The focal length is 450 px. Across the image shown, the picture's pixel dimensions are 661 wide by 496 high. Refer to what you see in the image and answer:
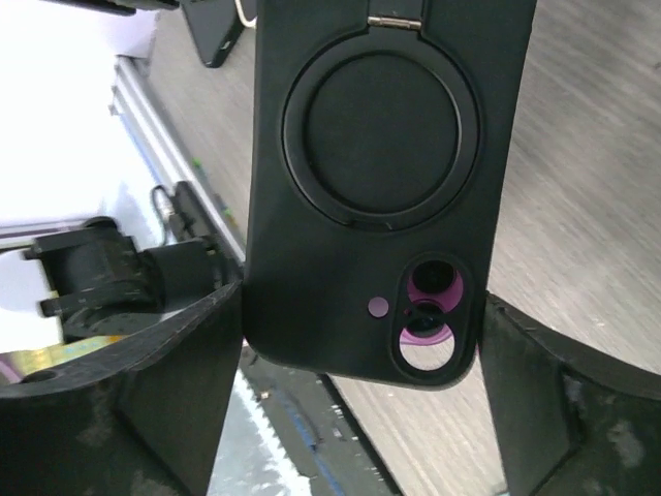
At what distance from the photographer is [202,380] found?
0.113 m

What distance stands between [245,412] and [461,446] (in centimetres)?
26.3

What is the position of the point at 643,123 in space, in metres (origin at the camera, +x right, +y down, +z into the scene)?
(0.127, -0.050, 0.169)

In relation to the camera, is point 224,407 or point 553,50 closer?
point 224,407

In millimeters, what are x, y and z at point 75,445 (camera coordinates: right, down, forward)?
(-36, 28, 65)

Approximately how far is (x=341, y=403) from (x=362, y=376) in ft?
0.741

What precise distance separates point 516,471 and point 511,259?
5.40 inches

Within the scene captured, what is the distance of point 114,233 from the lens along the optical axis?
0.382 m

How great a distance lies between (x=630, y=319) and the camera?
184 millimetres

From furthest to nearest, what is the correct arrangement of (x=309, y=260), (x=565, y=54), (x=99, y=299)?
(x=99, y=299) > (x=565, y=54) > (x=309, y=260)

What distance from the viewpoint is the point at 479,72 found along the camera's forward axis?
0.115 meters

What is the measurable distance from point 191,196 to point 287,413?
235 mm

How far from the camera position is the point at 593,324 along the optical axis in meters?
0.196

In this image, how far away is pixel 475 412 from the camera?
254 millimetres

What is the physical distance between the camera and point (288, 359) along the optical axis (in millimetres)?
145

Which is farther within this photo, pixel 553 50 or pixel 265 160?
pixel 553 50

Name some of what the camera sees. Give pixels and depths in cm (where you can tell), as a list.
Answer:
- purple phone (452, 293): 13.1 cm
- round ring stand (383, 128)

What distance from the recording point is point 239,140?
399 mm
